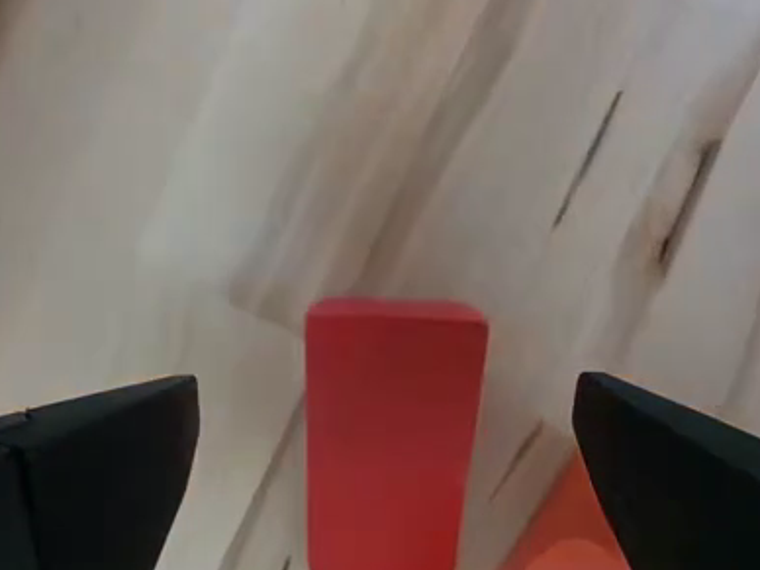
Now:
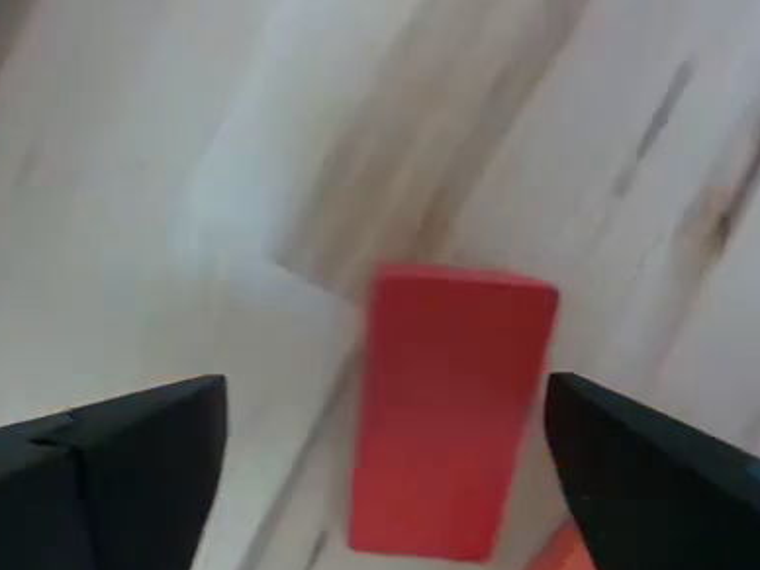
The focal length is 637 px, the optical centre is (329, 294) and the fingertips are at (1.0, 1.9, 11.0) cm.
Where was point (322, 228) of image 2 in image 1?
[271, 266]
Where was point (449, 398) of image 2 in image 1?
[390, 429]
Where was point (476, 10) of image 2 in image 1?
[411, 50]
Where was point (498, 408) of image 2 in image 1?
[445, 436]
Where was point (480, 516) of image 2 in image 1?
[438, 542]
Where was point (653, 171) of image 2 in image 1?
[589, 197]
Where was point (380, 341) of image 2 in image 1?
[318, 377]
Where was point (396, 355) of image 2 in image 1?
[337, 389]
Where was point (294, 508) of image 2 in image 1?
[257, 537]
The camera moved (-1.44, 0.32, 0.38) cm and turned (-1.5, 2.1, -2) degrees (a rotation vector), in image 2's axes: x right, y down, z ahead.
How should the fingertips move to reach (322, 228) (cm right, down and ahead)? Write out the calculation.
In image 1: (271, 266)
Lens distortion: small
Without the rotation = (271, 266) rotated by (1.5, -2.1, 2) degrees = (249, 247)
Parallax in x = 249 - 322 = -73 px
Pixels from centre = 249 - 329 = -80 px
Depth = (focal length · move right - pixels from centre · move ahead) / parallax = (637 · (-1.44) - (-80) · 0.38) / (-73) = (-917.28 - (-30.4)) / (-73) = -886.88 / (-73) = 12.1 cm
Right of the camera = (x - centre x) · depth / focal length = (322 - 329) · 12.1 / 637 = -0.1 cm
Down from the camera = (y - centre y) · depth / focal length = (228 - 294) · 12.1 / 637 = -1.3 cm
Offset = (right, down, depth) - fingertips = (-0.1, -1.3, 12.1) - (1.0, 1.9, 11.0) = (-1.1, -3.2, 1.1) cm
Is that point where the fingertips would close? no
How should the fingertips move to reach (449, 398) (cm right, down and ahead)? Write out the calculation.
In image 1: (390, 429)
Lens distortion: small
Without the rotation = (390, 429) rotated by (1.5, -2.1, 2) degrees = (362, 413)
Parallax in x = 362 - 449 = -87 px
Pixels from centre = 362 - 329 = 33 px
Depth = (focal length · move right - pixels from centre · move ahead) / parallax = (637 · (-1.44) - 33 · 0.38) / (-87) = (-917.28 - 12.54) / (-87) = -929.82 / (-87) = 10.7 cm
Right of the camera = (x - centre x) · depth / focal length = (449 - 329) · 10.7 / 637 = 2.0 cm
Down from the camera = (y - centre y) · depth / focal length = (398 - 294) · 10.7 / 637 = 1.7 cm
Offset = (right, down, depth) - fingertips = (2.0, 1.7, 10.7) - (1.0, 1.9, 11.0) = (1.0, -0.2, -0.3) cm
Is that point where the fingertips would close? yes
